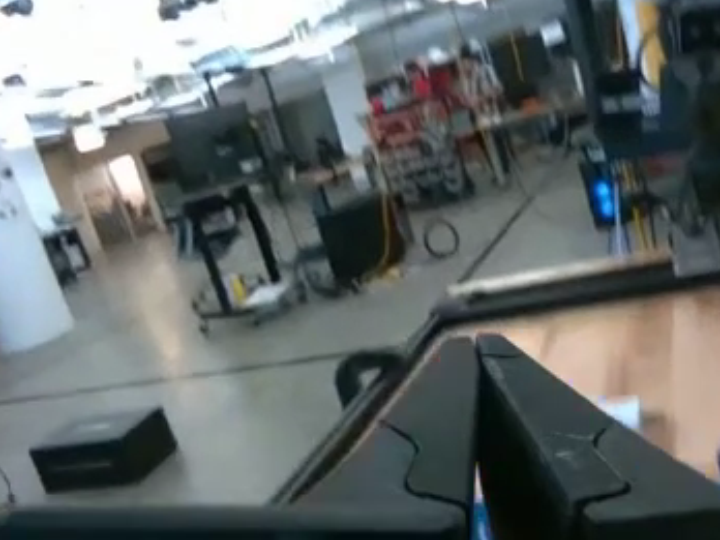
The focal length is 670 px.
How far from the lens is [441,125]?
499.1 centimetres

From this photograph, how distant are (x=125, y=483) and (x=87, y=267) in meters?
3.303

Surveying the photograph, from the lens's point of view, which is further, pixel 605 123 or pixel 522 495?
pixel 605 123

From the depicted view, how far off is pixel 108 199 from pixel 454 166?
2.746 meters

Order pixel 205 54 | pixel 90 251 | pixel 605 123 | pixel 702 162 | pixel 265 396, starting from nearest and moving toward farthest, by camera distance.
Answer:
1. pixel 605 123
2. pixel 702 162
3. pixel 265 396
4. pixel 205 54
5. pixel 90 251

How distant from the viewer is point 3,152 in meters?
5.025

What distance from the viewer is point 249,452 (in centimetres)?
267.2

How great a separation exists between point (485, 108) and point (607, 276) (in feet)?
14.362

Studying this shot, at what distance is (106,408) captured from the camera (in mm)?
3651

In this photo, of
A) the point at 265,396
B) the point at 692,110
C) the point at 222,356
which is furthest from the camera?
the point at 222,356

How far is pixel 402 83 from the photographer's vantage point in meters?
4.967

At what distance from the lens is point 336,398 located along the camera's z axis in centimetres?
288.0

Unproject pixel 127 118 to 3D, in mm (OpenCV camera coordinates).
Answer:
(-1790, -1175, 5295)

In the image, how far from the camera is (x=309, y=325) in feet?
13.188

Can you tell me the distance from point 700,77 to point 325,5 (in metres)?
4.815

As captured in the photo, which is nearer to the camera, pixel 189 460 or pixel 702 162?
pixel 702 162

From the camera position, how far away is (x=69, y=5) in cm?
500.2

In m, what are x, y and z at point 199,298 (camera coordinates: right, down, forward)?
(-1.206, 0.215, 5.226)

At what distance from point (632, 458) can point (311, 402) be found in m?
2.933

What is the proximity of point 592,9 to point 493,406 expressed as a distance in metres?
1.208

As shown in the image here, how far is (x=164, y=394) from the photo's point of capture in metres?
3.687

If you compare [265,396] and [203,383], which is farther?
[203,383]

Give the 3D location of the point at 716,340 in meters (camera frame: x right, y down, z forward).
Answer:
(0.317, 0.063, 0.571)
